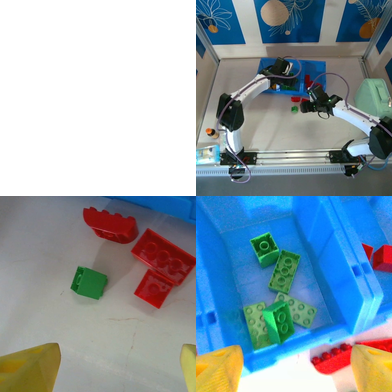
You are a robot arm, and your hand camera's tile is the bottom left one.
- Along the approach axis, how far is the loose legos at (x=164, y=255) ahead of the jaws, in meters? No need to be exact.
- About 0.10 m, forward only.
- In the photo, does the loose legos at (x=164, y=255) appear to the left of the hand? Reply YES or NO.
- NO
